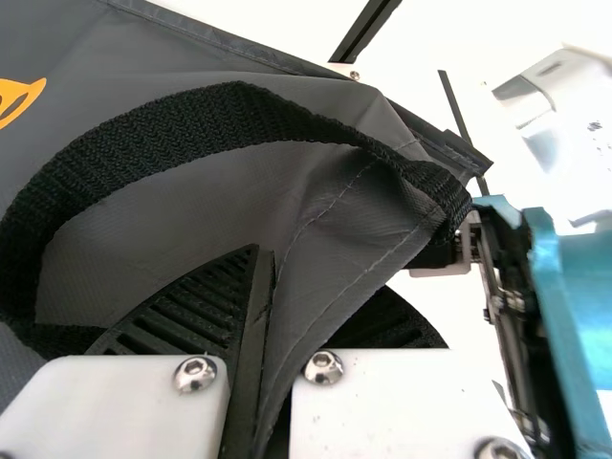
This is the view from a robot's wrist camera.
real distance the spot at [500, 58] to the spot at [569, 38] (mm) = 106
range to the spot at [422, 19] (mm) = 450
the spot at [500, 58] distance from lens (mm) = 590
the spot at [413, 56] camera range (mm) = 523
estimated 3D distance, the spot at [413, 56] to the spot at [494, 188] (mm) = 226
